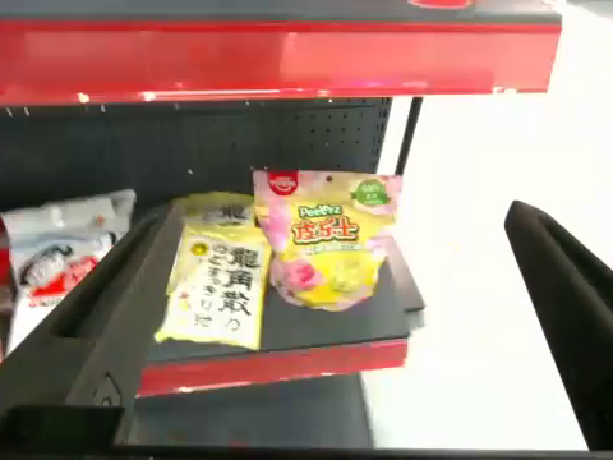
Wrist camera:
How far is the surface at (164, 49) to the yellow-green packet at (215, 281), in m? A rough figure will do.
0.40 metres.
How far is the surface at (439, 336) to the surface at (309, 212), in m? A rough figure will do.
0.79 metres.
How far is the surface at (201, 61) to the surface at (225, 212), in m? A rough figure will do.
0.46 metres.
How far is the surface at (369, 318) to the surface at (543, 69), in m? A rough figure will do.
0.41 metres.
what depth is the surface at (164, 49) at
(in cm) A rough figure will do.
22 centimetres.
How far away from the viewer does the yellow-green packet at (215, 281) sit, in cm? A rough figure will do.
59 centimetres.
